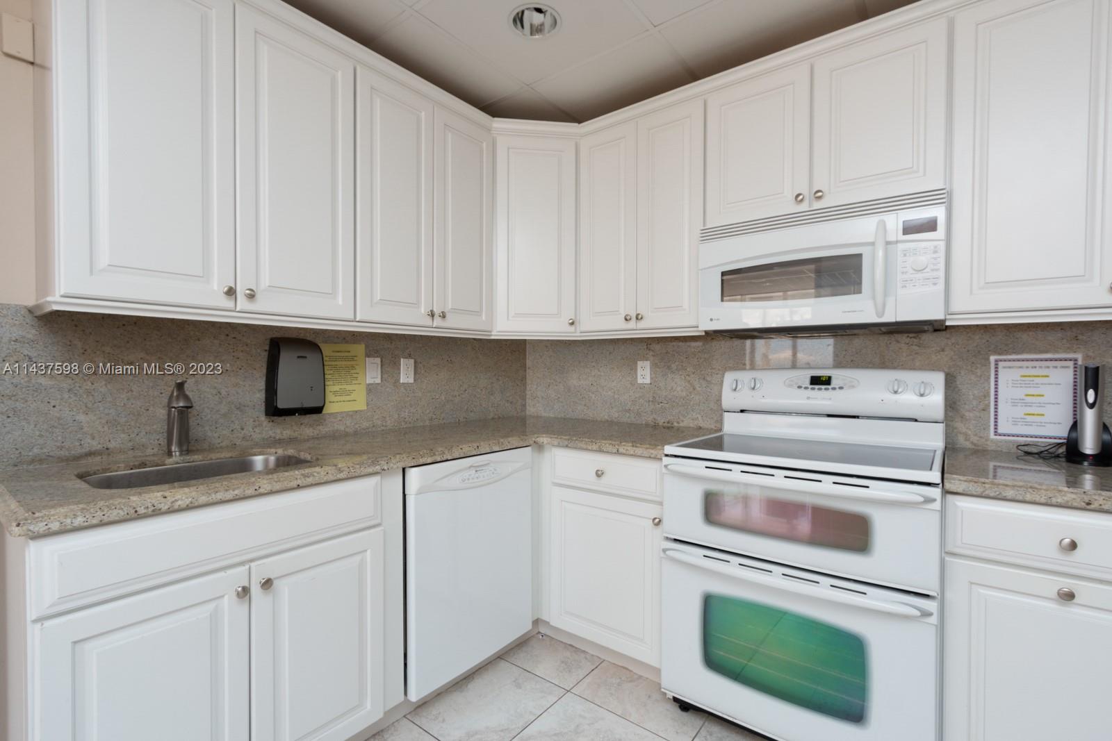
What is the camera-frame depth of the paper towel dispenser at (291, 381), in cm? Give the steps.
Edge pixels: (294, 337), (294, 416)
Real size across the view ~ 29.2 cm
Apparent size = 416 - 337 = 79 px
Focal length ~ 500 px
Distance = focal length * real size / apparent size = 500 * 29.2 / 79 = 184.8 cm
